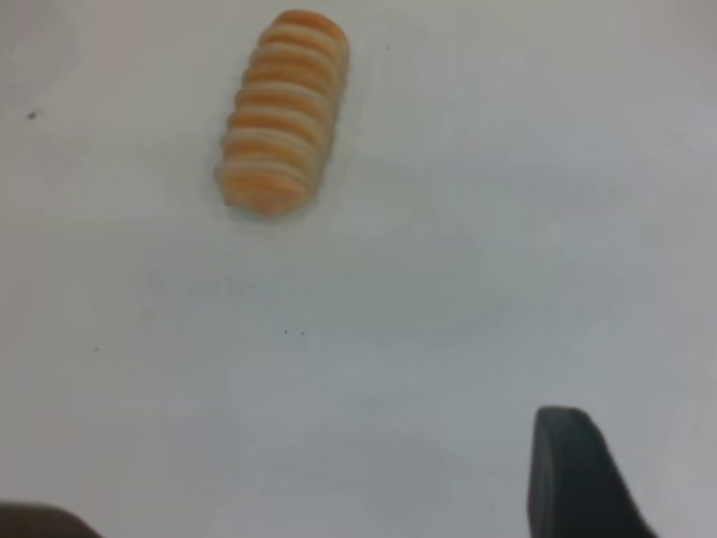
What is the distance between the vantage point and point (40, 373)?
42.8 centimetres

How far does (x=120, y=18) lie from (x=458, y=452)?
0.373 metres

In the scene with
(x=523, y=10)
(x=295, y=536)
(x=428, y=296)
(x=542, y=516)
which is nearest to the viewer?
(x=542, y=516)

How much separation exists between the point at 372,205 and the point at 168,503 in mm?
211

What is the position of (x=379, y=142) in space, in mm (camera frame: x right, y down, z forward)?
(14, -83, 501)

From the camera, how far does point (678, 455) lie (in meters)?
0.419

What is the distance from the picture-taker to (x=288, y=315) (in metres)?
0.447

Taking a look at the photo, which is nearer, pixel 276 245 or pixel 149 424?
pixel 149 424

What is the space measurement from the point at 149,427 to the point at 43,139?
8.11 inches

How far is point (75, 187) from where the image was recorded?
0.480m

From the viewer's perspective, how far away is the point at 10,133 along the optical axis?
495 mm

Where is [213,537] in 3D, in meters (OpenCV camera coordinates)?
(-0.074, 0.138, 0.394)

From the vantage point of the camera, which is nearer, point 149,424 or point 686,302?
point 149,424

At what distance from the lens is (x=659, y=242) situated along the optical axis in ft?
1.556

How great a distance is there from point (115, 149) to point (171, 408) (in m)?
0.177

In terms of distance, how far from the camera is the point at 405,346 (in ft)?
1.446

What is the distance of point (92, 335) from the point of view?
1.438 feet

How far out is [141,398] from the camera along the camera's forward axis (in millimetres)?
423

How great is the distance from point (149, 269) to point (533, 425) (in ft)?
0.788

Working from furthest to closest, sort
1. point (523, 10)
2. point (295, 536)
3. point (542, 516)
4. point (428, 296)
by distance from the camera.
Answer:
point (523, 10) → point (428, 296) → point (295, 536) → point (542, 516)

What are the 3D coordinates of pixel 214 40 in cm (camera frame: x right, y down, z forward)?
(-10.0, -15.8, 53.3)

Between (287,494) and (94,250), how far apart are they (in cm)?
18.7

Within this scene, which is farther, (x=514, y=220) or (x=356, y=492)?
(x=514, y=220)
